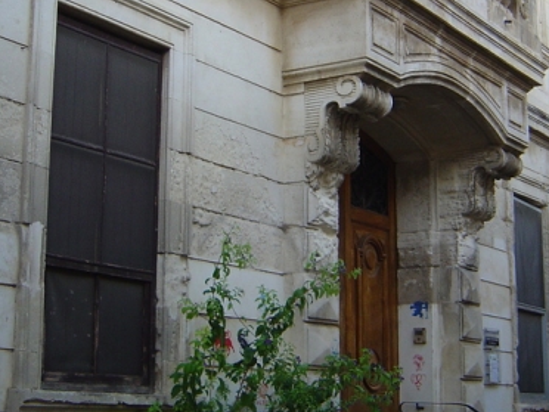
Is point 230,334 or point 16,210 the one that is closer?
point 16,210

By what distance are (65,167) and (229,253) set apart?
1.11 metres

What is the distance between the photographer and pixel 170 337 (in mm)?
7403

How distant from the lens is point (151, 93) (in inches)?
302

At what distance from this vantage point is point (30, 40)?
6698mm

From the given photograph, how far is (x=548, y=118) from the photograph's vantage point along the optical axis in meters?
13.4

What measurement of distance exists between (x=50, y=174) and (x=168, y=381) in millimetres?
1521

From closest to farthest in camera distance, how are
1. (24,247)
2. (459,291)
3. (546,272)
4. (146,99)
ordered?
(24,247) < (146,99) < (459,291) < (546,272)

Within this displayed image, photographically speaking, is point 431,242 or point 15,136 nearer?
point 15,136

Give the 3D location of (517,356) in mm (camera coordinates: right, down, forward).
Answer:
(2542, 1572, 12250)

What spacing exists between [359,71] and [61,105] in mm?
2429

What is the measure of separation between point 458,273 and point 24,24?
5140 millimetres

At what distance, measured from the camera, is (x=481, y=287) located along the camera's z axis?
1134cm

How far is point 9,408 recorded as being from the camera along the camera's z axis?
20.4 ft

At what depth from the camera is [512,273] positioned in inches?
476

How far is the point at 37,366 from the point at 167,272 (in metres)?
1.26

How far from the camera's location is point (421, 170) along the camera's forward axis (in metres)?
10.7

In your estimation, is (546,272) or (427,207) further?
(546,272)

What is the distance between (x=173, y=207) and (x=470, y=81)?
11.2 ft

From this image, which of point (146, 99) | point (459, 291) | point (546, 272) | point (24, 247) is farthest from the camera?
point (546, 272)

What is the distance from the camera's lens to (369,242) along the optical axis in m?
10.3

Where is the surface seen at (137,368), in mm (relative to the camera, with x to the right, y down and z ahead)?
(-851, 1009, 7305)

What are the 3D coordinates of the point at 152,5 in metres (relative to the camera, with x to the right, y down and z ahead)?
(-0.81, -1.33, 7.65)
